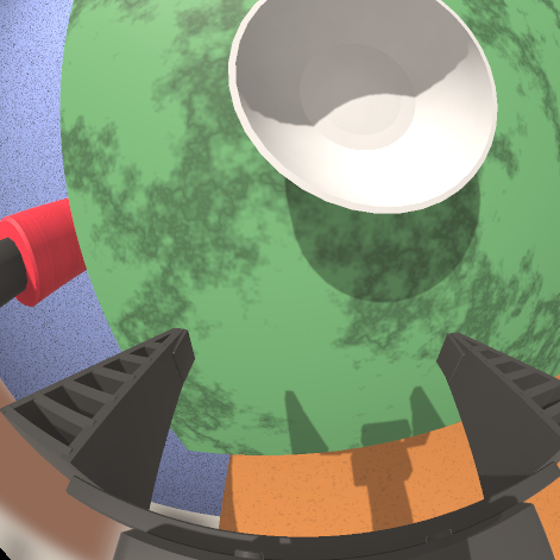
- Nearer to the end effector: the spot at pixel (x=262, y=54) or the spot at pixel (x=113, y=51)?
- The spot at pixel (x=262, y=54)
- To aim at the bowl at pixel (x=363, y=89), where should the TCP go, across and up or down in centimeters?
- Right: 2.6 centimeters / up: 11.1 centimeters
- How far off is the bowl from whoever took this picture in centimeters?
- 11.3 centimeters
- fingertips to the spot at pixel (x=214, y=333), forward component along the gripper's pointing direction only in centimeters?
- 6.9 centimeters
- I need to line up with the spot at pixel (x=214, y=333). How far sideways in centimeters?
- Left: 7.1 centimeters
